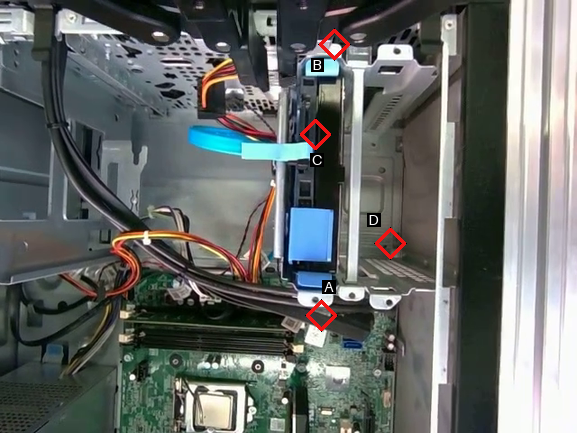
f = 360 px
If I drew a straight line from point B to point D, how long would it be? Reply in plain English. About 20.0 cm, straight-line.
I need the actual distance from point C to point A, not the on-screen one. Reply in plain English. About 12.9 cm apart.
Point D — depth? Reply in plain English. Depth: 32.6 cm.
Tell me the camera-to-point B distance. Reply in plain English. Estimated at 17.5 cm.
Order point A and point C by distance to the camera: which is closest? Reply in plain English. Point C is closest.
